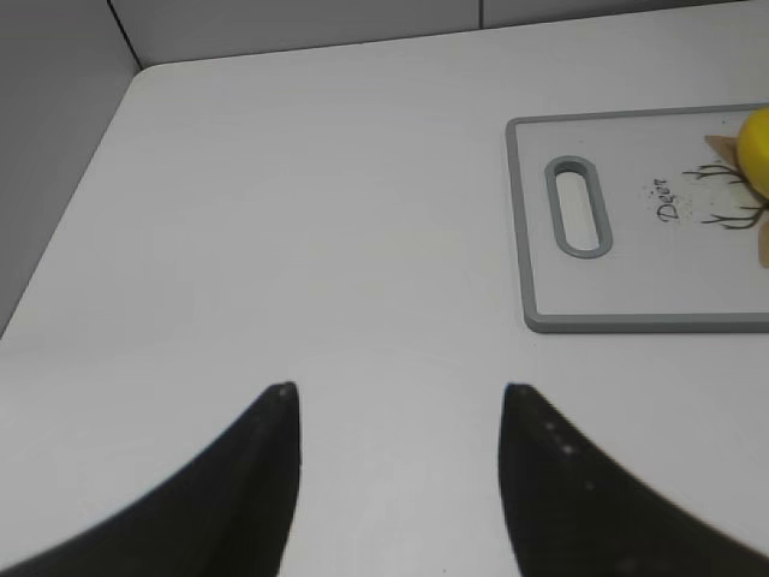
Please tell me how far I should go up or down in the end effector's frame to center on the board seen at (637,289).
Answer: 80 millimeters down
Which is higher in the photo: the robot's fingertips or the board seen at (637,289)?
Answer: the board seen at (637,289)
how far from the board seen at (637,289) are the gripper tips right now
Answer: 326 millimeters
